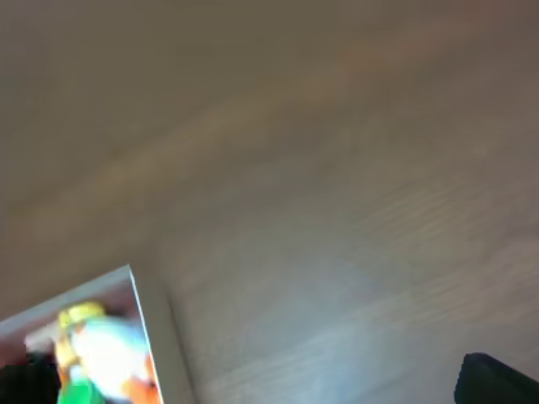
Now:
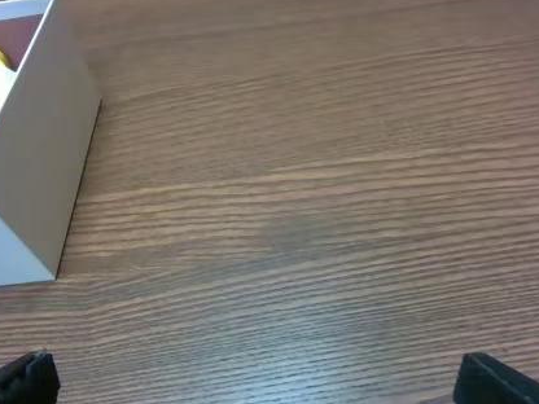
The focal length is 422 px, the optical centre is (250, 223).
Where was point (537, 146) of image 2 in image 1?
[473, 272]
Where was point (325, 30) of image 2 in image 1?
[303, 180]
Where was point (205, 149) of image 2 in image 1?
[260, 326]
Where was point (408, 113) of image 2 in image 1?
[385, 259]
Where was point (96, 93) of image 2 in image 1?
[164, 295]
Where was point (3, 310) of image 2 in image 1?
out of view
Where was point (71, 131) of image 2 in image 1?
[173, 349]
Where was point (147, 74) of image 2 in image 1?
[188, 259]
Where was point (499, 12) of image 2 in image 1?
[426, 130]
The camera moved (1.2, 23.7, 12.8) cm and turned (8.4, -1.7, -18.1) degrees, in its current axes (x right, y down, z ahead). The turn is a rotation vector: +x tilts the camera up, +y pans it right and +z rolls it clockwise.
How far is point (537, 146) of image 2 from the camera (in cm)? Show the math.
Same point in image 1: (473, 272)
Lens distortion: small
Without the rotation = (473, 272) rotated by (-8.4, 1.7, 18.1) degrees = (461, 410)
Parallax in y = 410 - 146 = 264 px
Pixels from centre = 410 - 223 = 187 px
Depth = (focal length * move down - pixels from centre * move ahead) / parallax = (422 * 23.7 - 187 * 12.8) / 264 = (10001.4 - 2393.6) / 264 = 7607.8 / 264 = 28.8 cm
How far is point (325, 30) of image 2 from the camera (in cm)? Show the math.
Same point in image 1: (303, 180)
Lens distortion: small
Without the rotation = (303, 180) rotated by (-8.4, 1.7, 18.1) degrees = (317, 262)
Parallax in y = 262 - 30 = 232 px
Pixels from centre = 262 - 223 = 39 px
Depth = (focal length * move down - pixels from centre * move ahead) / parallax = (422 * 23.7 - 39 * 12.8) / 232 = (10001.4 - 499.2) / 232 = 9502.2 / 232 = 41.0 cm
